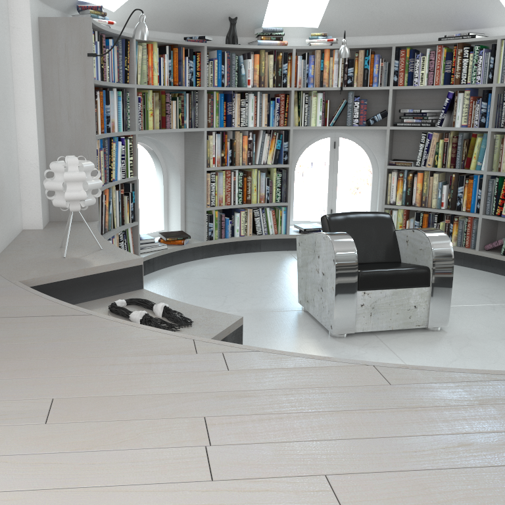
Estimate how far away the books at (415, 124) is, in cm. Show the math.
Edges: (394, 123), (435, 123)
True size ≈ 39.9 cm
Apparent size = 435 - 394 = 41 px
Focal length ≈ 580 px
Distance = focal length * true size / apparent size = 580 * 39.9 / 41 = 564.4 cm
